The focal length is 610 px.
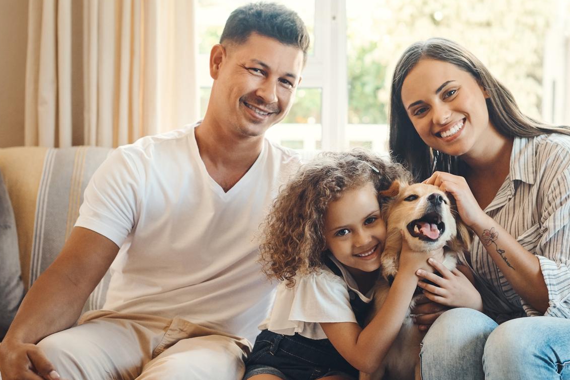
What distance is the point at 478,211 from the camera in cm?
137

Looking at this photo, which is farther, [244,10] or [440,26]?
[440,26]

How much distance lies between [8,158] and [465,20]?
10.2 ft

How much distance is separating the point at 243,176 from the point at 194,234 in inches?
8.3

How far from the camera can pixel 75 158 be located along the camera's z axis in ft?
7.19

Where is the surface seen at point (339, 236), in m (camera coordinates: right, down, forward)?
(0.13, 0.11, 1.41)

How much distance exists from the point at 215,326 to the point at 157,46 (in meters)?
1.29

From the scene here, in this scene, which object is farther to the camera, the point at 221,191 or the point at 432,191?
the point at 221,191

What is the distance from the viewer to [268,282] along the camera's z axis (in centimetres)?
163

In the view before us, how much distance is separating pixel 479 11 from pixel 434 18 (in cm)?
31

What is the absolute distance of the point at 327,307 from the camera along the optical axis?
1348 millimetres

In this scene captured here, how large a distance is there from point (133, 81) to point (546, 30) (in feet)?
8.93

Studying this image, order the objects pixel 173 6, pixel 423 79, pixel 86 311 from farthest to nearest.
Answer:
pixel 173 6 > pixel 86 311 > pixel 423 79

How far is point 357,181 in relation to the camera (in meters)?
1.42

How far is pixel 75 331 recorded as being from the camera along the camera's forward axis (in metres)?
1.42

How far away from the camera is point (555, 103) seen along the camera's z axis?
3.77m

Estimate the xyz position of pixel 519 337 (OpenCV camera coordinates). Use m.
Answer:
(0.46, 0.29, 1.15)

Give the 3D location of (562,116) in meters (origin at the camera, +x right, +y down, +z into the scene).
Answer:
(1.76, -0.47, 3.76)

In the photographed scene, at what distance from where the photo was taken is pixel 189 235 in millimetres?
1640

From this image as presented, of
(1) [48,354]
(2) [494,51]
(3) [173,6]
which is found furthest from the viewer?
(2) [494,51]

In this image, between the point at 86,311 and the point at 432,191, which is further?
the point at 86,311

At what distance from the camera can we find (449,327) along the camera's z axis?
1233mm

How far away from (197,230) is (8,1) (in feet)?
5.25
